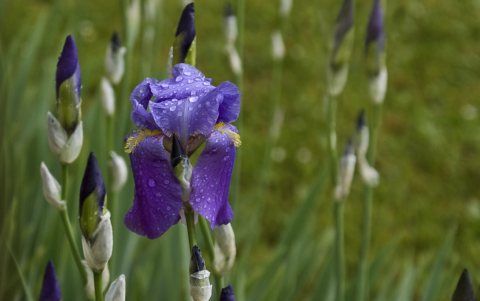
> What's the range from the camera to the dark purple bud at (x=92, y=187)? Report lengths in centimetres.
39.6 centimetres
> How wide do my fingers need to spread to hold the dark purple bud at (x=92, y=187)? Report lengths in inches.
0.6 inches
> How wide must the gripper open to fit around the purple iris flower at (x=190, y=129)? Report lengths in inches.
2.5 inches
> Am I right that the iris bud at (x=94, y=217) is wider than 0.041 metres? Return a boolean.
false
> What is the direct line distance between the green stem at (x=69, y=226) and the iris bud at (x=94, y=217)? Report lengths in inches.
1.4 inches
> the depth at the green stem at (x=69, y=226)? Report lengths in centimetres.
42.8 centimetres
